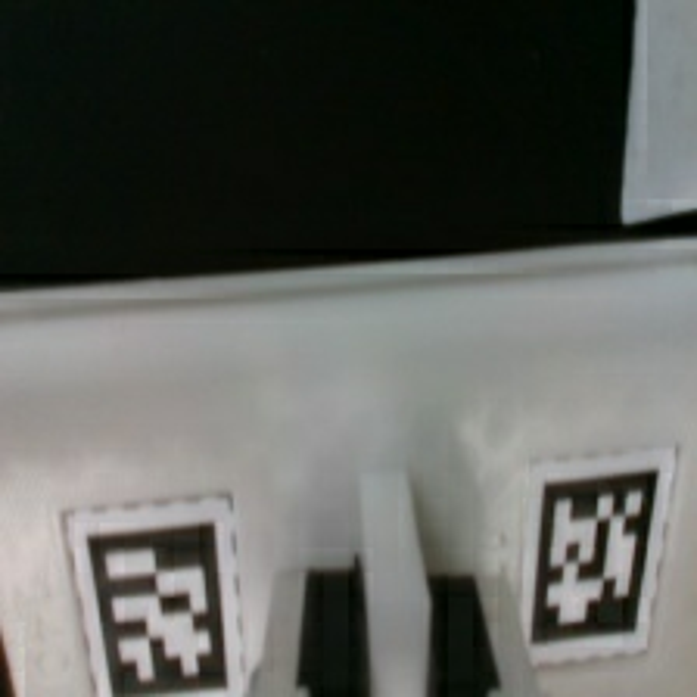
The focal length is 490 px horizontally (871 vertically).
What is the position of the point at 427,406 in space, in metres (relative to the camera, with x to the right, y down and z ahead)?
(0.011, 0.005, 0.074)

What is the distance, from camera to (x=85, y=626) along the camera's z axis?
0.076 m

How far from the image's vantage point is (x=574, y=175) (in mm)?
89

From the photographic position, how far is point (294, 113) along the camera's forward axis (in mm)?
81

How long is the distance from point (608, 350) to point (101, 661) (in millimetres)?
83

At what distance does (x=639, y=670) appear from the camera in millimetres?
86

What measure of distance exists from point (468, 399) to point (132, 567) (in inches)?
2.08

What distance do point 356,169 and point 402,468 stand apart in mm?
30

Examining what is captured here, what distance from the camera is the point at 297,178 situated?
83 mm

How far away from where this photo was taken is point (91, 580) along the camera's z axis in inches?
2.92

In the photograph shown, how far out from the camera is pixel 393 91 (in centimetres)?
8.2

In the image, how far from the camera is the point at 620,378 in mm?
76

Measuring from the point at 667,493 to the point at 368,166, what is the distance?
0.057 meters

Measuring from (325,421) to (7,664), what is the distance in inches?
2.13

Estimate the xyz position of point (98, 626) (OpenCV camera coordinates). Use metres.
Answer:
(-0.039, 0.025, 0.076)

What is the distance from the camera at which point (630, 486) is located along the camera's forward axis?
7.9 centimetres

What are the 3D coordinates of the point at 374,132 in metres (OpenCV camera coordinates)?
(0.004, -0.020, 0.083)

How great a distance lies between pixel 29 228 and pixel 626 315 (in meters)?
0.094
